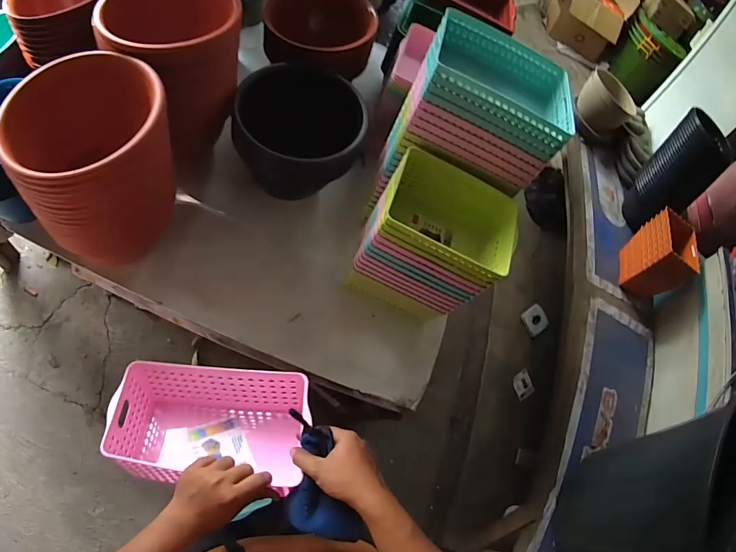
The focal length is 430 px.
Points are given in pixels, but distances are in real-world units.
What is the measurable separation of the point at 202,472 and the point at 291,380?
0.664ft

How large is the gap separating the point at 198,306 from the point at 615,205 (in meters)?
1.639

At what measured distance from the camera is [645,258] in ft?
4.028

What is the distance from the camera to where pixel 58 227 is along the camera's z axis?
65.1 cm

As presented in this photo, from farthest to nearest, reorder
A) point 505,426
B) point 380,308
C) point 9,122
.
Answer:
point 505,426 > point 380,308 > point 9,122

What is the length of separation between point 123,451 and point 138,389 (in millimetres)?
105

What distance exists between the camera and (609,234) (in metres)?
1.464

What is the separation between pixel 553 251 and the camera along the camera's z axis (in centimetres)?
198.8

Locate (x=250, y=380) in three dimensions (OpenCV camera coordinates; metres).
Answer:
(-0.168, 0.155, 0.593)

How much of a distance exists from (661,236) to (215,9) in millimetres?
1452

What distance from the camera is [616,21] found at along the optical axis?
226.0cm

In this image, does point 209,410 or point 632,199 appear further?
point 632,199

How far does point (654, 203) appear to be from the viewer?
50.05 inches

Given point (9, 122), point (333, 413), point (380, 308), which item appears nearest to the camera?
point (9, 122)

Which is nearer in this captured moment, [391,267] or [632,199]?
[391,267]

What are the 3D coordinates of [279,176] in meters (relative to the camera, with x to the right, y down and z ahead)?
(-0.189, -0.217, 0.894)

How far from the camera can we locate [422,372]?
1.054 meters

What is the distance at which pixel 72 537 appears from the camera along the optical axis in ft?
3.067

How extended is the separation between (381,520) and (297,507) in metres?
0.112

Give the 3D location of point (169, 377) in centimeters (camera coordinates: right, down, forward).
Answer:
(-29.5, 15.9, 58.2)

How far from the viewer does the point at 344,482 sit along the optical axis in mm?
436

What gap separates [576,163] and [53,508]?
2295 millimetres
